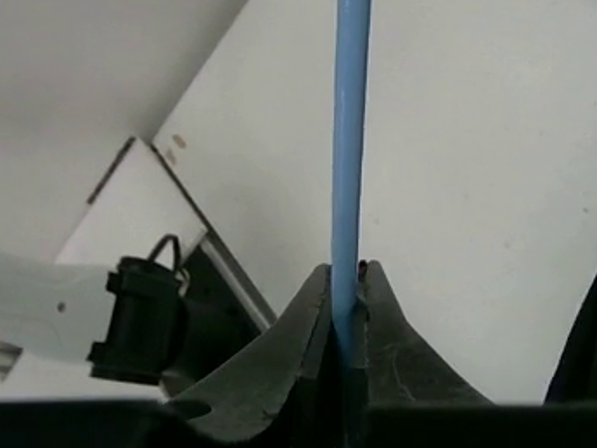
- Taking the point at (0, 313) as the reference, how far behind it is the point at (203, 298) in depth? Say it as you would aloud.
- eight inches
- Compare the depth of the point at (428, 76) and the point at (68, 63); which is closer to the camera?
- the point at (428, 76)
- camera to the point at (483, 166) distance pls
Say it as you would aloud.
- nineteen inches
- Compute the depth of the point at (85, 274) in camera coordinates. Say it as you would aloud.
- eighteen inches
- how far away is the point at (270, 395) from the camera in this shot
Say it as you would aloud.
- three inches
